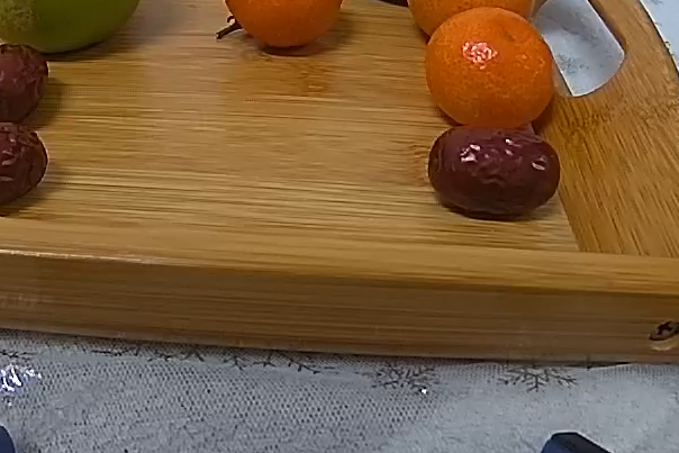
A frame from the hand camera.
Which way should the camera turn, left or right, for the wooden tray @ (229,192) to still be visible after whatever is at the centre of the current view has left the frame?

left

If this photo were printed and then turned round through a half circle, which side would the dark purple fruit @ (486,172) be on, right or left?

left

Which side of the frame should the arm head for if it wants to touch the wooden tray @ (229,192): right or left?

left

